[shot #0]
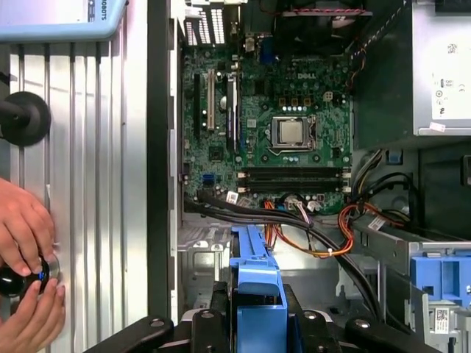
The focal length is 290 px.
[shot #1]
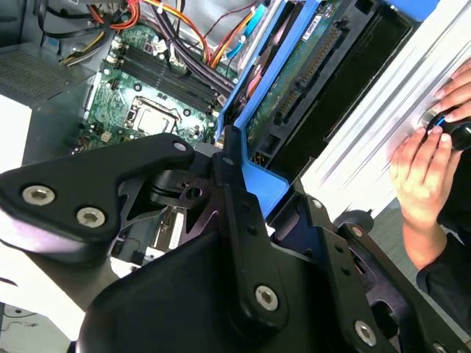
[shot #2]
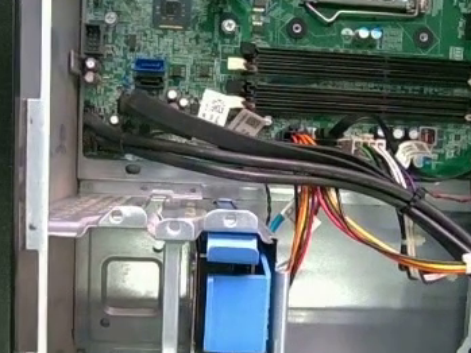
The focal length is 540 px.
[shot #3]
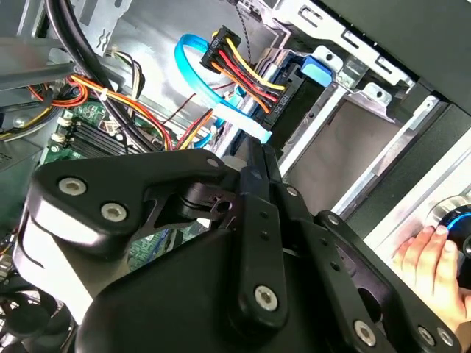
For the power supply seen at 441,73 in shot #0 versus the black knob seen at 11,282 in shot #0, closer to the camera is the power supply.
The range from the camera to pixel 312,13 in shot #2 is 0.31 meters.
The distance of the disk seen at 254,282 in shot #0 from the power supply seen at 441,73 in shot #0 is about 0.29 meters.
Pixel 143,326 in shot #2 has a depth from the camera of 0.33 meters.
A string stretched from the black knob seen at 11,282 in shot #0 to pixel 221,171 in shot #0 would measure 0.32 meters.
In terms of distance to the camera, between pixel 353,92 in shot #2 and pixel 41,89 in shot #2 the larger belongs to pixel 353,92 in shot #2.
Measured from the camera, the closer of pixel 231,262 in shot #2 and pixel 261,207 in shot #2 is pixel 231,262 in shot #2.
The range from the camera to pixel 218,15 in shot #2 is 0.31 meters.
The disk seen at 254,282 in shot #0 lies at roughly 0.12 meters from the camera.
